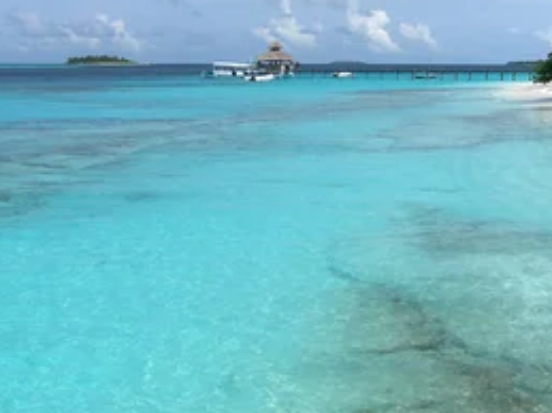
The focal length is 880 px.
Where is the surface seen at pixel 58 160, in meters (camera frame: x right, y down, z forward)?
(-7.17, -1.58, 30.78)

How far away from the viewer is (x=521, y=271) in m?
13.0

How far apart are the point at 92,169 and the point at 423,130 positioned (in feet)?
55.7

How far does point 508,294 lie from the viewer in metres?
11.7

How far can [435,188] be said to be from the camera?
2164 cm

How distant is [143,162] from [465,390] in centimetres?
2230

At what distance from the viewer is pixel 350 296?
12210 millimetres

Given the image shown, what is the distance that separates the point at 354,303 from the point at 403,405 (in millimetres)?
3572

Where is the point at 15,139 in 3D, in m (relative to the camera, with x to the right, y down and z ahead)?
(-10.99, -2.94, 39.64)

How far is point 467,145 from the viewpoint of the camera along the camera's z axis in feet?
105

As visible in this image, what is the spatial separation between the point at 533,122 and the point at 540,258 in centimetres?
3071

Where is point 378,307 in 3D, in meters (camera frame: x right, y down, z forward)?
(1.35, 1.33, 11.59)

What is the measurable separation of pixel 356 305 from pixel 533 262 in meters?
3.42

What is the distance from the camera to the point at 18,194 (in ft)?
75.7

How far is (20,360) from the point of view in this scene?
1050 centimetres

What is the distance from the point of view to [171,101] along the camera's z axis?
247 ft

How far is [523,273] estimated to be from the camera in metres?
12.8

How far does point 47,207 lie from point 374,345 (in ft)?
41.4
